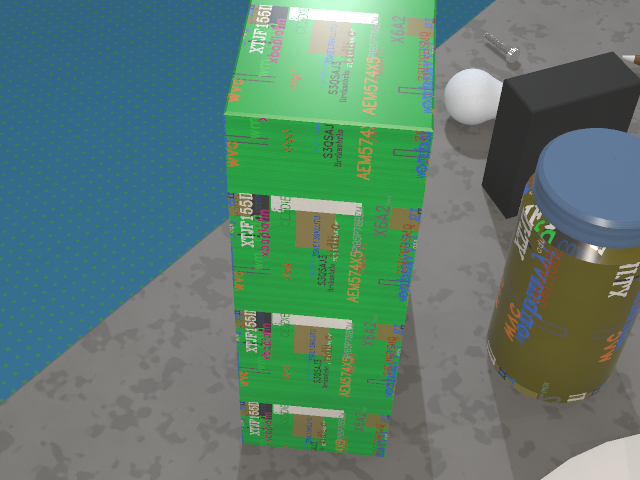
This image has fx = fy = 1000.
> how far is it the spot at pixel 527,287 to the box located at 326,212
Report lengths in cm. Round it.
13 cm
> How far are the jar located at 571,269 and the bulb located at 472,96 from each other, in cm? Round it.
20 cm
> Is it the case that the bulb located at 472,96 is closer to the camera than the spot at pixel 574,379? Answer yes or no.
no
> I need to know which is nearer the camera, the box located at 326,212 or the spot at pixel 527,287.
the box located at 326,212
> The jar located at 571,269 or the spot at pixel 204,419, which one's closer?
the jar located at 571,269
